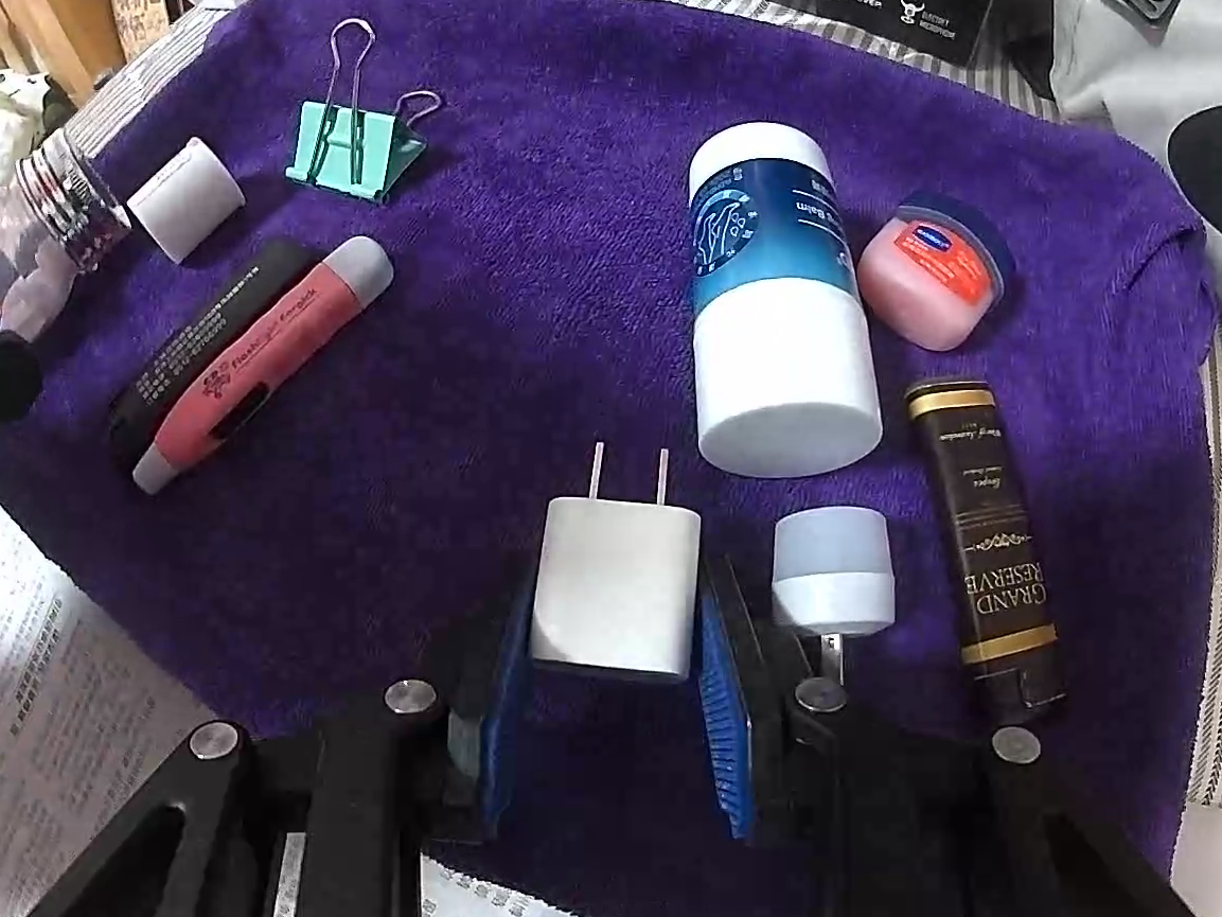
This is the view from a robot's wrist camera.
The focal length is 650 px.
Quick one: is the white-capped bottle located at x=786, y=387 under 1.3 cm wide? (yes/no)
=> No
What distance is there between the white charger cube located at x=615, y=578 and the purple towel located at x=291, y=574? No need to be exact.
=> Estimated: 8 cm.
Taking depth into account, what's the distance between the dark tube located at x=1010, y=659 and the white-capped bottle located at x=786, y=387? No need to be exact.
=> My estimate is 7 cm.
